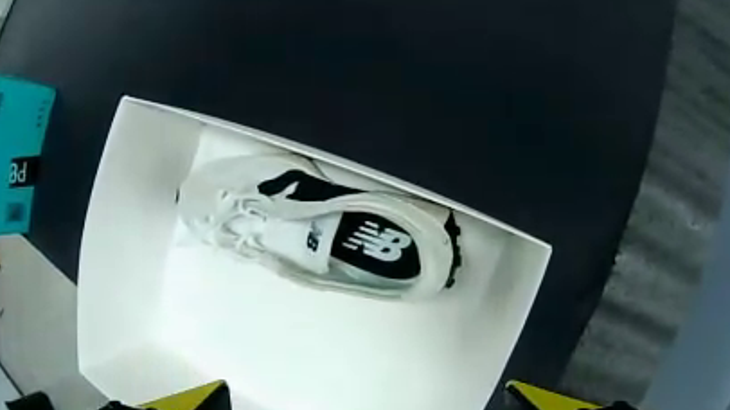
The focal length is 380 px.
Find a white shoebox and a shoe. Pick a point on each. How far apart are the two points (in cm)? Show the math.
White shoebox: pixel (362, 392), depth ~ 39.9 cm
Shoe: pixel (270, 209), depth ~ 31.0 cm
Gap across the image ~ 20.7 cm
Depth gap = 39.9 - 31.0 = 8.9 cm
Total distance = sqrt(gap across the image**2 + depth gap**2) = sqrt(20.7**2 + 8.9**2) = 22.5 cm
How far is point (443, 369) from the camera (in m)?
0.379
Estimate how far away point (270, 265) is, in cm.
31.9
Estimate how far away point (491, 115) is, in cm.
34.9
